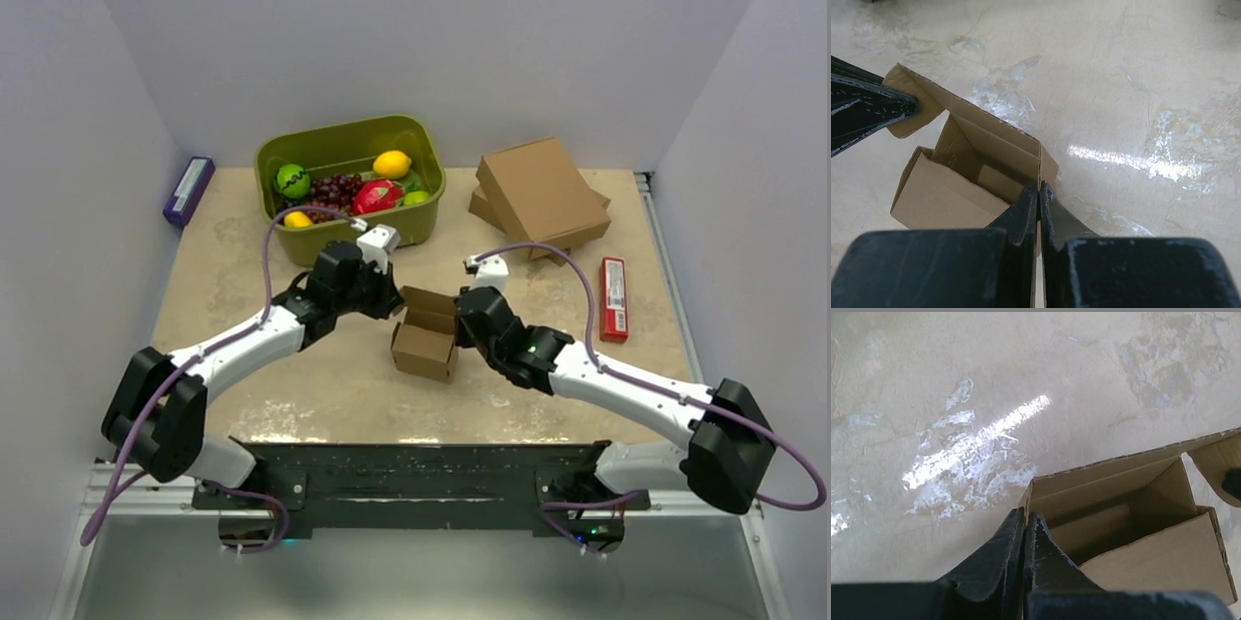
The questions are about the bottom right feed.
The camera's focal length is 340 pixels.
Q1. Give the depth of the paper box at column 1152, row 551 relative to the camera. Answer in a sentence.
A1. It's about 18.2 centimetres away.

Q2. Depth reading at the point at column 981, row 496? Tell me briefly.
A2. 26.9 centimetres.

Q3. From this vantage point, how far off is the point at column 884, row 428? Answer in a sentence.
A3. The point at column 884, row 428 sits about 25.3 centimetres away.

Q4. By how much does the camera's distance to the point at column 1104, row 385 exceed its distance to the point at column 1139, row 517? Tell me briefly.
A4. 5.3 centimetres behind.

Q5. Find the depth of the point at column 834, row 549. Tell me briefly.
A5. 23.4 centimetres from the camera.

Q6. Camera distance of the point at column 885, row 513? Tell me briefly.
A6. Depth: 24.7 centimetres.

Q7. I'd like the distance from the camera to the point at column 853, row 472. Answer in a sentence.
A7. It's about 24.3 centimetres away.

